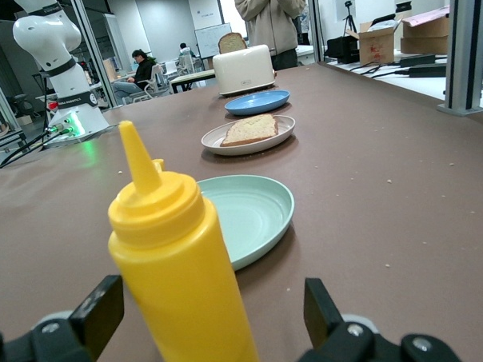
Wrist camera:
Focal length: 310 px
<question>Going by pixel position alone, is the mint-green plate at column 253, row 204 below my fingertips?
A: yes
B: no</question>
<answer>B</answer>
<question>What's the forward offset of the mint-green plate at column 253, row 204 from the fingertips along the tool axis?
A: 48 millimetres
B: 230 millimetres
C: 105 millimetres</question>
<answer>B</answer>
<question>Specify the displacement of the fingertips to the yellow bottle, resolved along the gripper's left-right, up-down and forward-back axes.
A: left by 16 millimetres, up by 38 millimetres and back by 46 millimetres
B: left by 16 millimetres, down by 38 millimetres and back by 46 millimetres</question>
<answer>A</answer>
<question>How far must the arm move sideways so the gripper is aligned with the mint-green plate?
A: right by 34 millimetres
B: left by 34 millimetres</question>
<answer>A</answer>
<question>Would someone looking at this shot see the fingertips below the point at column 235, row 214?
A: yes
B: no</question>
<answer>A</answer>
